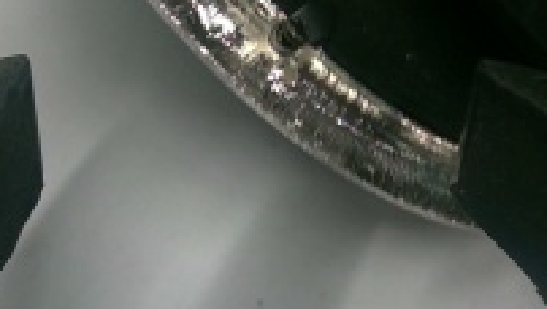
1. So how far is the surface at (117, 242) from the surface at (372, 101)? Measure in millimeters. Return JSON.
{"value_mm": 54}
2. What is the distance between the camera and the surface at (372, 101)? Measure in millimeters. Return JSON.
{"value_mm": 98}
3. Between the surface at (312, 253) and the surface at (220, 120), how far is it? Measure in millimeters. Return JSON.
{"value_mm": 35}
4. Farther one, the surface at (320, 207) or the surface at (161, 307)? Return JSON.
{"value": "surface at (320, 207)"}
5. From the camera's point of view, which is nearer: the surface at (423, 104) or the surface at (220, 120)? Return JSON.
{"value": "surface at (423, 104)"}
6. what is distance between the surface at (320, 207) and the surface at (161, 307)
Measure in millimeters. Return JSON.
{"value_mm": 41}
